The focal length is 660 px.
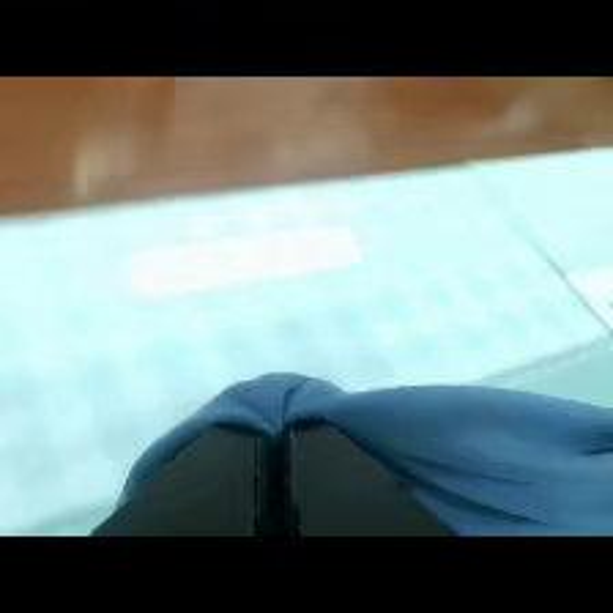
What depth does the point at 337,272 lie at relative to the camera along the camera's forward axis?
2.746ft

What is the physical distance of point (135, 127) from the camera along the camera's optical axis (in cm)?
89.2

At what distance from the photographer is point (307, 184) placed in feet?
3.044

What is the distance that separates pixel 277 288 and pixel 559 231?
1.722 ft

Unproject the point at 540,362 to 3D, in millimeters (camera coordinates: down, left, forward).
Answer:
(59, -329, 849)

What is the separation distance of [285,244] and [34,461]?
0.410m

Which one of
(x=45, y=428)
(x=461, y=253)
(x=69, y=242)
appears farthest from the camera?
(x=461, y=253)

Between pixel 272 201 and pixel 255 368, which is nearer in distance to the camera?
pixel 255 368

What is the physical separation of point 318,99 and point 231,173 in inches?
10.87

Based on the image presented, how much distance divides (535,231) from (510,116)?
322 millimetres

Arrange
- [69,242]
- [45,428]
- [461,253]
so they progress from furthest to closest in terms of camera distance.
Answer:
1. [461,253]
2. [69,242]
3. [45,428]

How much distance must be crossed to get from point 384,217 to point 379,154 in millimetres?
147

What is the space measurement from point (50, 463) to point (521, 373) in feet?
1.854

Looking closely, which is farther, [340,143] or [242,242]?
[340,143]

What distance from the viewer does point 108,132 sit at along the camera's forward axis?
86.9 centimetres

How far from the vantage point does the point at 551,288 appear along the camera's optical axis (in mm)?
951

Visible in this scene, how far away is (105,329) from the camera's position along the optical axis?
0.680m

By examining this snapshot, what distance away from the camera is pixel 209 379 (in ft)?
2.227

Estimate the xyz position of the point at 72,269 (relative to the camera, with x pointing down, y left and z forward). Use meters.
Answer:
(-0.052, 0.231, 0.714)

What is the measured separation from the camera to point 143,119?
0.908 m

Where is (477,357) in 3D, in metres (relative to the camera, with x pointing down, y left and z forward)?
(0.050, -0.239, 0.820)

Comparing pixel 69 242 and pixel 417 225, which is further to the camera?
pixel 417 225

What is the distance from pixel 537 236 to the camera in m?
1.020
